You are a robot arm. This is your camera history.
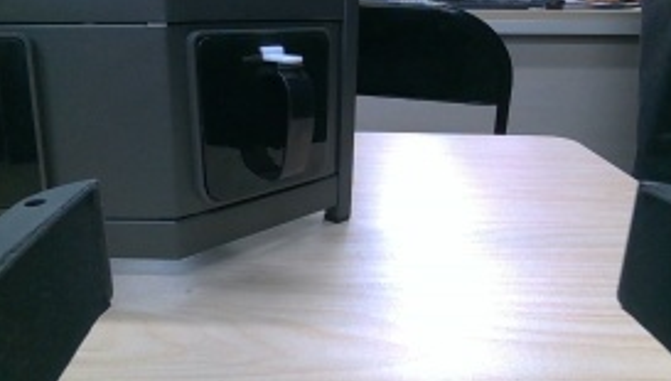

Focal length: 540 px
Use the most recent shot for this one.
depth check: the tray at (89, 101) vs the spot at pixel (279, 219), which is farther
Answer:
the spot at pixel (279, 219)
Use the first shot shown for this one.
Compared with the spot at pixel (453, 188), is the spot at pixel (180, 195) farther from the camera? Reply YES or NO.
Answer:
NO
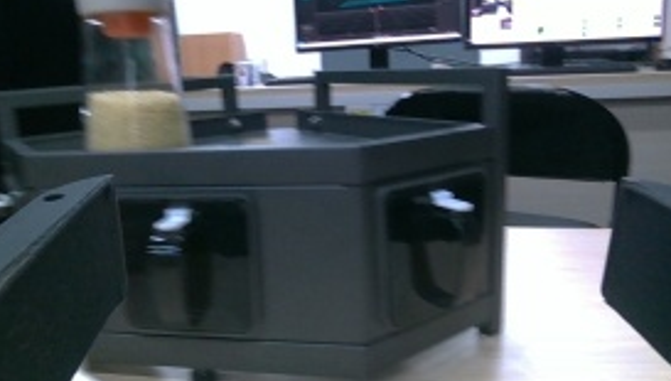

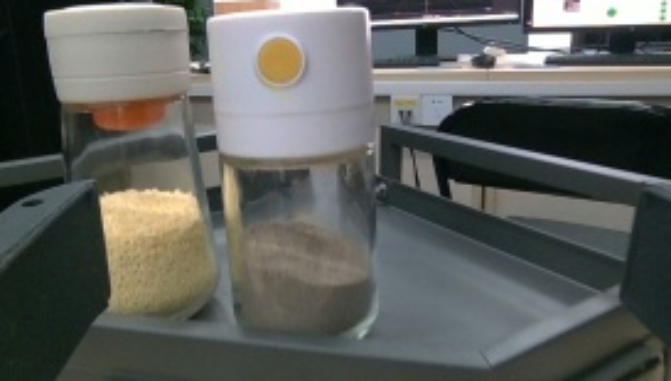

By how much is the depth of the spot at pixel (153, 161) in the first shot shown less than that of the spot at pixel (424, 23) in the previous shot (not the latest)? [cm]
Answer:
167.8cm
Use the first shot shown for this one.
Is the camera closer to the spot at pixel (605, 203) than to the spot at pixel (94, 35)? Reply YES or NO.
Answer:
NO
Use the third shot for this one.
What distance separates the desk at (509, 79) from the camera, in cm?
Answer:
approximately 146.5cm
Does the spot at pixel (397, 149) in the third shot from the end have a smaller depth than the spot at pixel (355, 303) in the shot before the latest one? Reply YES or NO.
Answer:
NO
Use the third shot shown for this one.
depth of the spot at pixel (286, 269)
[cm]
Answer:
approximately 19.4cm
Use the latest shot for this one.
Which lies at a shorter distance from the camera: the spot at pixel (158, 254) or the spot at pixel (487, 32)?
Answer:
the spot at pixel (158, 254)
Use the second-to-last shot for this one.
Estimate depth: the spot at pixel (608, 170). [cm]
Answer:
approximately 89.2cm
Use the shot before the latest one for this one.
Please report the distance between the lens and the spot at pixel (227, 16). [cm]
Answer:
approximately 420.7cm
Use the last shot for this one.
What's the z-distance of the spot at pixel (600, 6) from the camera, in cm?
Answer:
approximately 158.6cm
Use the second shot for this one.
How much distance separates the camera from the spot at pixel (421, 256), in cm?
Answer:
approximately 27.4cm
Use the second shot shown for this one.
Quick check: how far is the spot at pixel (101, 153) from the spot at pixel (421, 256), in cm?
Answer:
approximately 17.4cm
